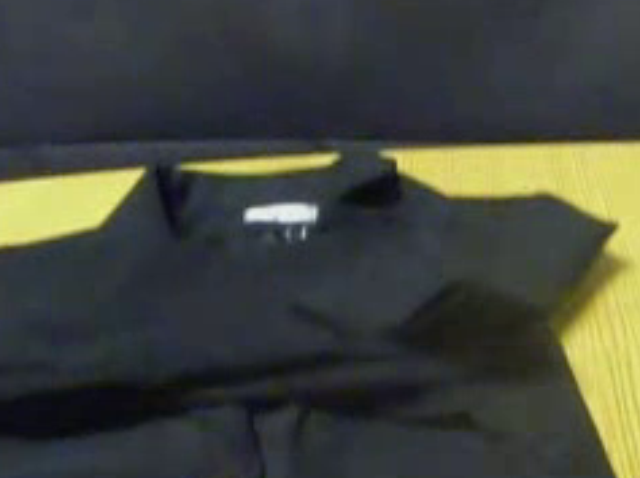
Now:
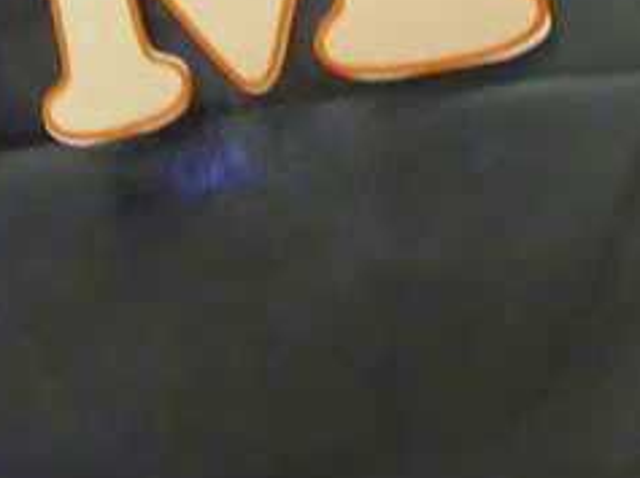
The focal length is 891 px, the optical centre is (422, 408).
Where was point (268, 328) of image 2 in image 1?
out of view
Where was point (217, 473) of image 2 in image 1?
[261, 78]
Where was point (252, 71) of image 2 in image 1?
out of view
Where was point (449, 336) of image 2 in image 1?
out of view
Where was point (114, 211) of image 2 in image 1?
out of view
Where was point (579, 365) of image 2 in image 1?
out of view
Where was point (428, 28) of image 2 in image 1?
out of view
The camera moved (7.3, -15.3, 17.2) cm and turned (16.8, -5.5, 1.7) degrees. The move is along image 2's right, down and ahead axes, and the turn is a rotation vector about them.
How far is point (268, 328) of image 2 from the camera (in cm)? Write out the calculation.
Same point in image 1: out of view, so can't triangulate
Depth ≈ 58.0 cm
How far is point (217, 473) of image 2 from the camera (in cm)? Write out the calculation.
Same point in image 1: (261, 78)
Lens distortion: too large to triangulate
Depth ≈ 62.7 cm
